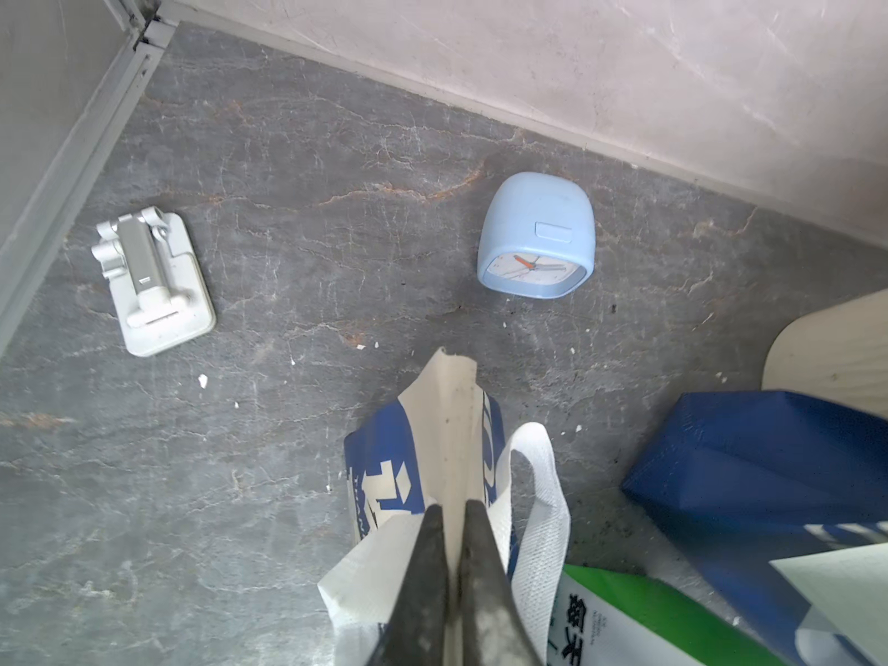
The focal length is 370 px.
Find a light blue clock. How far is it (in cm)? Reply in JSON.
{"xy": [539, 230], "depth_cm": 28.9}
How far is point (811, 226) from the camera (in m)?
0.46
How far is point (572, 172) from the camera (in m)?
0.42
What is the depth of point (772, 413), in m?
0.27
